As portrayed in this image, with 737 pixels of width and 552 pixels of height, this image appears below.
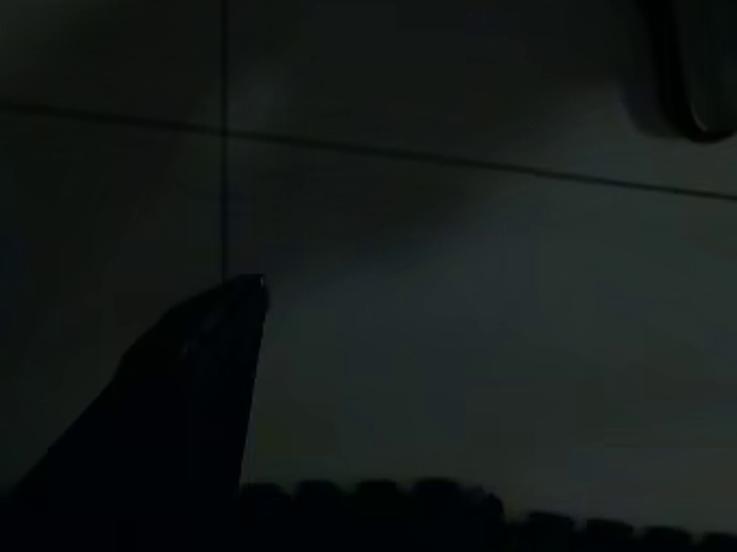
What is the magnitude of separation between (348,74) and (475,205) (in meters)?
0.124

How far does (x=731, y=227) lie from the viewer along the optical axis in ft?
1.926

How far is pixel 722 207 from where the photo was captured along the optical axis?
22.87 inches

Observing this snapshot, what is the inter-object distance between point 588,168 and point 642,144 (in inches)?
1.56

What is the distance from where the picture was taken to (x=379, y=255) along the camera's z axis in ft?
2.047

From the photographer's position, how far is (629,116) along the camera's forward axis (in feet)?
1.816

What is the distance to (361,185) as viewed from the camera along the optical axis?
59.9cm

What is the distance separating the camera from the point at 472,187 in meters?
0.591

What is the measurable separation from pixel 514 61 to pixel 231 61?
0.181 metres

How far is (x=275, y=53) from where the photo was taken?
1.826 feet

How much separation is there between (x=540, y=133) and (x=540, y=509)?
1.096ft

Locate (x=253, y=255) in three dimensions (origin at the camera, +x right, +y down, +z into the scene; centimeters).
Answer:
(-8.0, -1.5, 63.6)

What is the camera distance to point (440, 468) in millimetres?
721

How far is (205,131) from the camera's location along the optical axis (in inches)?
23.20

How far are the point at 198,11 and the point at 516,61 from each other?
20.2cm

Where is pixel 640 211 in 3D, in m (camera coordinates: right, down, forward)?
(0.189, -0.044, 0.588)

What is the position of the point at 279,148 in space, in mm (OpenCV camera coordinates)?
(-59, -86, 592)

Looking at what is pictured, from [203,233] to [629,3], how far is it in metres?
0.330
